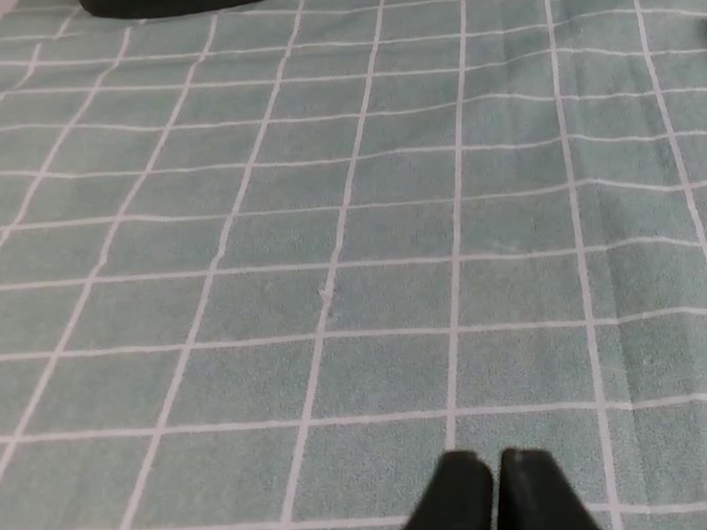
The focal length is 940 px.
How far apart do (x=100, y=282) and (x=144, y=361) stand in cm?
5.4

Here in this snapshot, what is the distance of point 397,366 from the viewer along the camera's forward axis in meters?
0.317

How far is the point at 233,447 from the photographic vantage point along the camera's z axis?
0.986 feet

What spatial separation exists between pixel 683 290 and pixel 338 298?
0.409ft

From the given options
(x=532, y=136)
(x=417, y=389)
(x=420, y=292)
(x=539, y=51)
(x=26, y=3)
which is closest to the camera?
(x=417, y=389)

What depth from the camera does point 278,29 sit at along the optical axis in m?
0.543

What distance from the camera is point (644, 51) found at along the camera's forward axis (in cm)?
46.2

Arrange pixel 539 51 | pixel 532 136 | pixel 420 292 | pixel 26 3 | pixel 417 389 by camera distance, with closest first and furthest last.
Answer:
pixel 417 389, pixel 420 292, pixel 532 136, pixel 539 51, pixel 26 3

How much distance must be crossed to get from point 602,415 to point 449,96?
0.711ft

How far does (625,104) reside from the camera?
427mm

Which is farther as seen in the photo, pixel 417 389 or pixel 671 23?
pixel 671 23

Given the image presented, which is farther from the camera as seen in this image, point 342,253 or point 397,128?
point 397,128

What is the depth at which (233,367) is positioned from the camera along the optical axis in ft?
1.082

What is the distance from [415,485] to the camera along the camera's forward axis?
27.6 centimetres

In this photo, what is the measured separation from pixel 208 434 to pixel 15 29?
37.1 cm

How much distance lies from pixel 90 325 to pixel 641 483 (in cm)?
20.6

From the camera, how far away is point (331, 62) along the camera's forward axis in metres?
0.502

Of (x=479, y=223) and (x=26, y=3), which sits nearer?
(x=479, y=223)

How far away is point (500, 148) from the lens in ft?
1.353

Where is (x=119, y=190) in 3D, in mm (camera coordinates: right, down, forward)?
(-101, -32, 430)

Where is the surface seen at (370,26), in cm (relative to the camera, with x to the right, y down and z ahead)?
(1.0, -13.2, 53.0)

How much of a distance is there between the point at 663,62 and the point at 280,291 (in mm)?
230

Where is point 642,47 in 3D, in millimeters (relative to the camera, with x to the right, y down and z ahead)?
(146, -110, 466)
